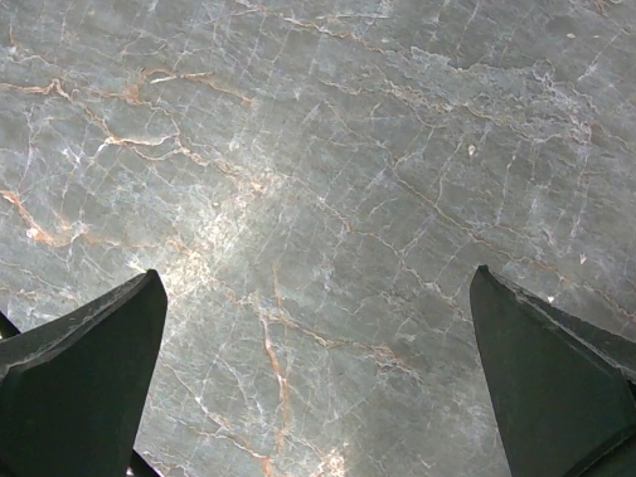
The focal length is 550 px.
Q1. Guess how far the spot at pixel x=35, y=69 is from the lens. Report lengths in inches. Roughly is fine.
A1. approximately 12 inches

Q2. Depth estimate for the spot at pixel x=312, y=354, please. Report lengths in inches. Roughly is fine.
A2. approximately 11 inches

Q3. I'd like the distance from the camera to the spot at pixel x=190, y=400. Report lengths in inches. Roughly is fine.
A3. approximately 11 inches

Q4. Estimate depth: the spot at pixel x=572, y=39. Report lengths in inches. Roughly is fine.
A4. approximately 10 inches

